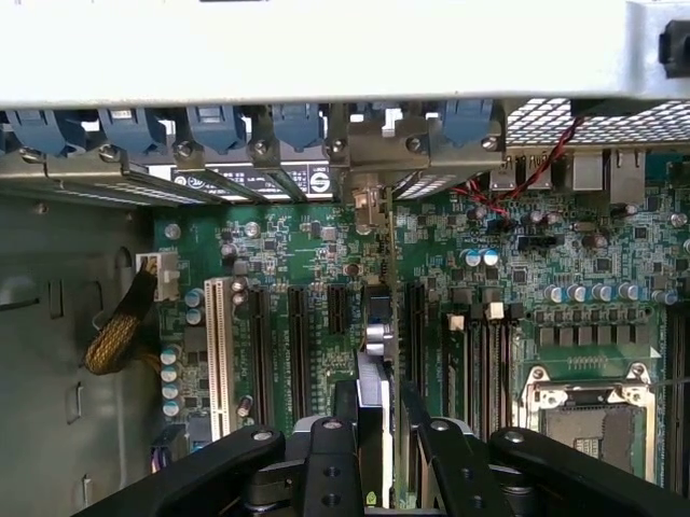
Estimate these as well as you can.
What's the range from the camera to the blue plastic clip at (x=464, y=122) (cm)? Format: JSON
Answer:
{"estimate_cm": 10.1}
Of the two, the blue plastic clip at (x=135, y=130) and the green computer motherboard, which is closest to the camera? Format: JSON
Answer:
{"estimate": "blue plastic clip"}
